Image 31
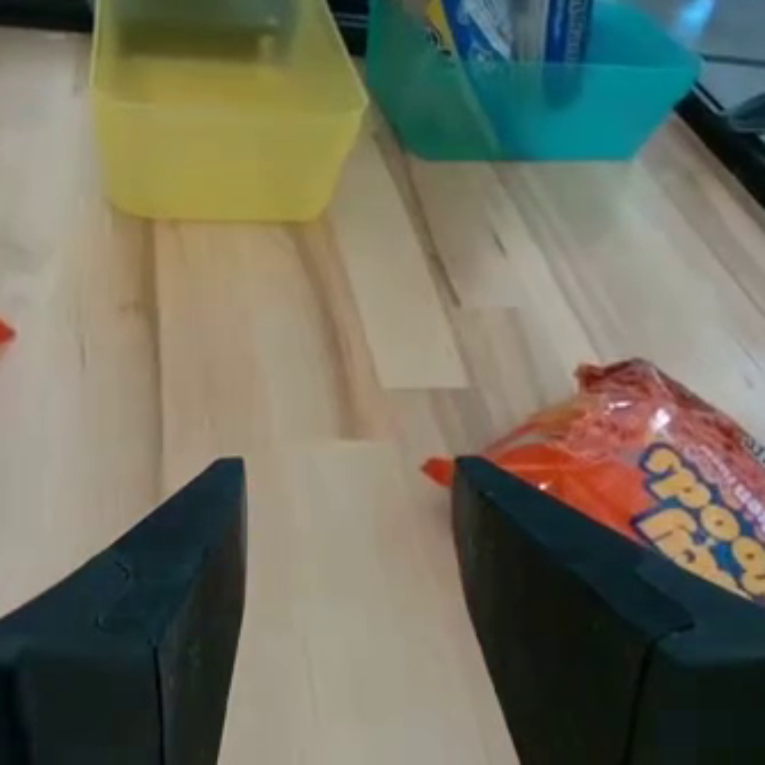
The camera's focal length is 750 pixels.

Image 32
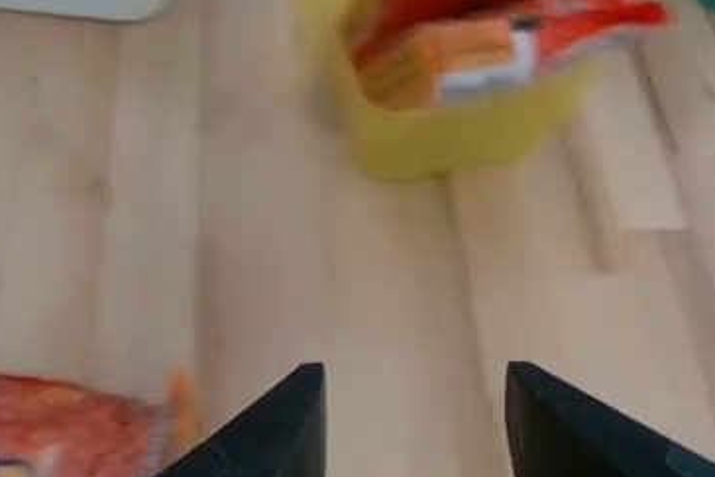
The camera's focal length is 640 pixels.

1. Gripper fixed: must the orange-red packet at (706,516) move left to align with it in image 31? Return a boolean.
true
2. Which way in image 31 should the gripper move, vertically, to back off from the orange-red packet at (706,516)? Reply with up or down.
up
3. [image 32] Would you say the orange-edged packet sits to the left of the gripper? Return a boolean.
false
